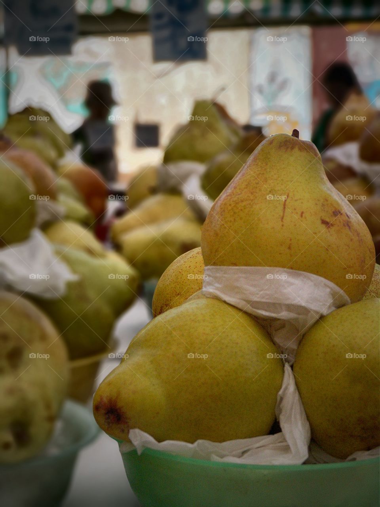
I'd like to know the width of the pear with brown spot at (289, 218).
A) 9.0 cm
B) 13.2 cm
A
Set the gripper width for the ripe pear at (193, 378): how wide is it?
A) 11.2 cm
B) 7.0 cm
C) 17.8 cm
B
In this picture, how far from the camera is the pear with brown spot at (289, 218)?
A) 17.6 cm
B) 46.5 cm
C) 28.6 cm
B
